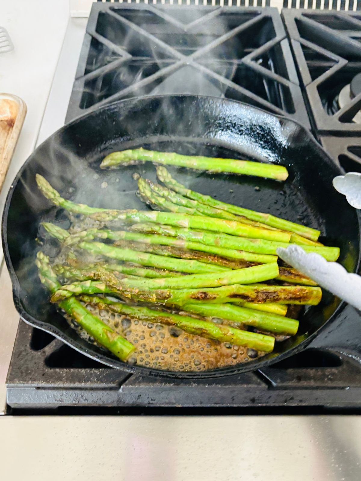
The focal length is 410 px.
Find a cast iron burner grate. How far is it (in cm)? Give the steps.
Pixel: (186, 56)
Endpoints: (81, 53), (291, 60)
Apparent span = sqrt((291 - 81)^2 + (60 - 53)^2) = 210 px
True span: about 26.3 cm
Distance = focal length * true span / apparent span = 410 * 26.3 / 210 = 51.3 cm
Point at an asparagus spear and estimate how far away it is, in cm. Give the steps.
Pixel: (192, 294)
Endpoints: (57, 290), (319, 296)
Apparent span = sqrt((319 - 57)^2 + (296 - 290)^2) = 262 px
True span: about 22.8 cm
Distance = focal length * true span / apparent span = 410 * 22.8 / 262 = 35.7 cm
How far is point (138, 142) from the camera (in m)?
0.480
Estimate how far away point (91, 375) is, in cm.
32.1
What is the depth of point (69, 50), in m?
0.549
